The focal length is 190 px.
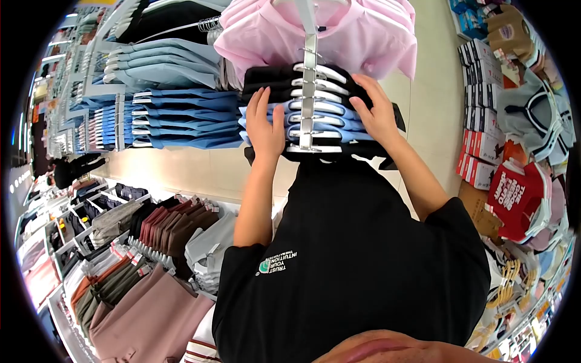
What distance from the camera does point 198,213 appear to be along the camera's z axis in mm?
1411

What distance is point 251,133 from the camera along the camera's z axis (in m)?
0.388

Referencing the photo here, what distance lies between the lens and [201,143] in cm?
58.0

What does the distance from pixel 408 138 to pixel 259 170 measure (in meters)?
1.357

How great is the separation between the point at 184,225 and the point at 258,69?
3.962ft

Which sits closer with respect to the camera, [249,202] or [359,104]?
[359,104]

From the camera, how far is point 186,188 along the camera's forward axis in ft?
6.060

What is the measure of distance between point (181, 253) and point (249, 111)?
117.8cm

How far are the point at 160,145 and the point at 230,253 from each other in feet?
1.473

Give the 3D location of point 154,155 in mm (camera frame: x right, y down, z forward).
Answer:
(-1849, -437, 1891)

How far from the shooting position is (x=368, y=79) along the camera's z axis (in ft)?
0.996

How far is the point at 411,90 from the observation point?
1.156 meters

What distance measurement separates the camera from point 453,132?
3.696 feet

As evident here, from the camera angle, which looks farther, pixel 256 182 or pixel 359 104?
pixel 256 182

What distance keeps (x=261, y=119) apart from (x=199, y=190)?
173.9 cm

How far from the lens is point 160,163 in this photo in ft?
6.204

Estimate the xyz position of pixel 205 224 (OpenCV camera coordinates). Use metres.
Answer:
(-0.731, 0.289, 1.360)

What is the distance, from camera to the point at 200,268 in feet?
3.111

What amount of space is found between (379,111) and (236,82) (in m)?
0.549

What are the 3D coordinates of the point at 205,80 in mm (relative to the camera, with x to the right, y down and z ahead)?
(-307, -371, 501)
